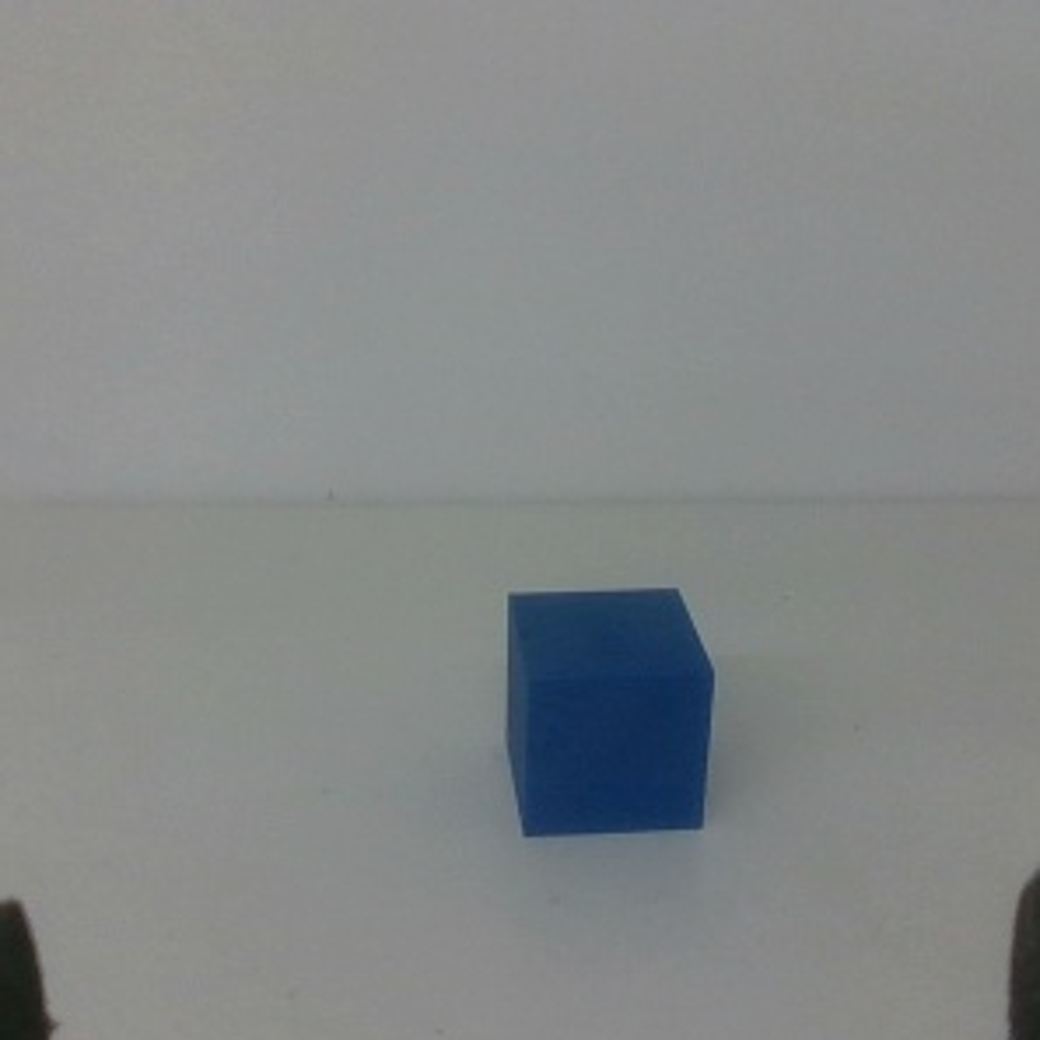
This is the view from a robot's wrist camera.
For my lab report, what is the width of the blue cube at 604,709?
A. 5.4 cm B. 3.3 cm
A.
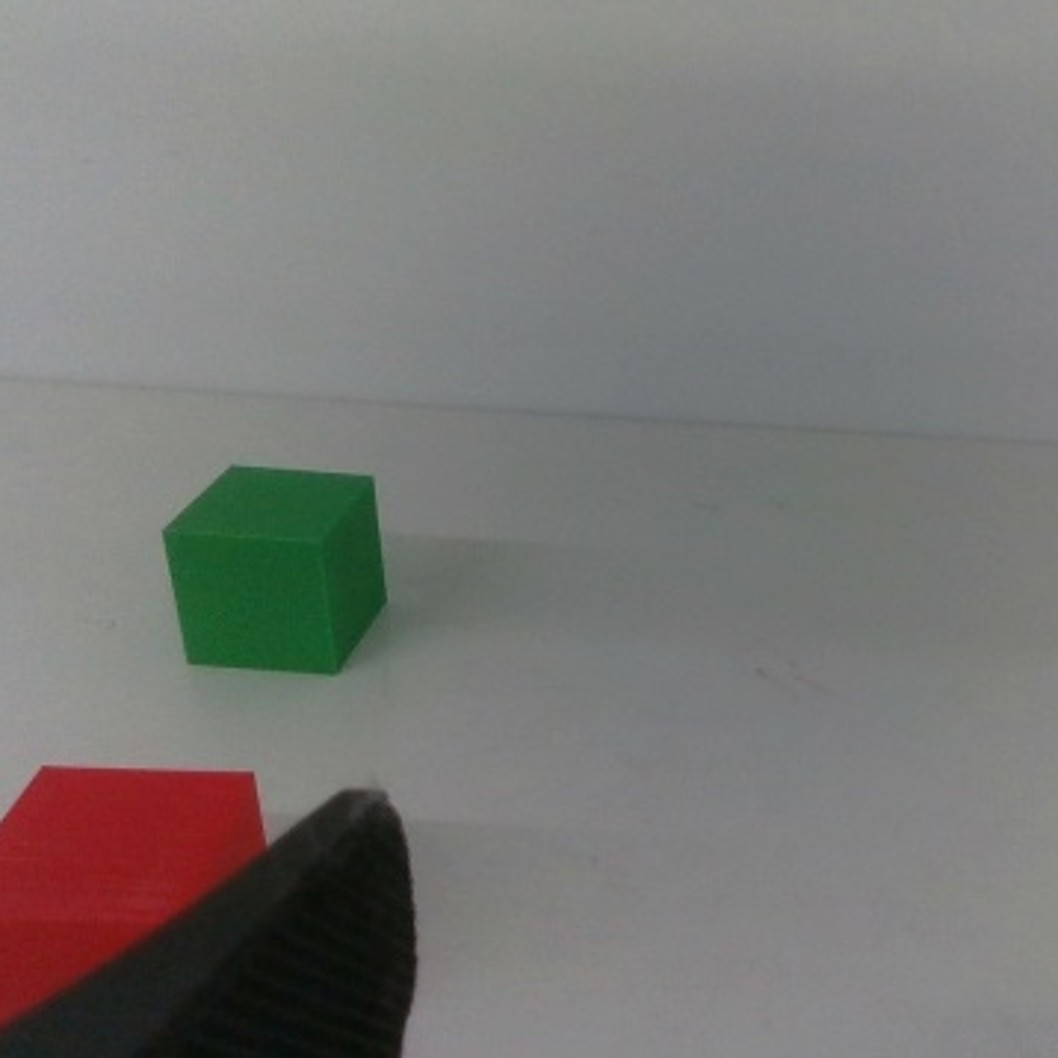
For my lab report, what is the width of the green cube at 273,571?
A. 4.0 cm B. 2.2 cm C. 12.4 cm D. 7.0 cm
D.
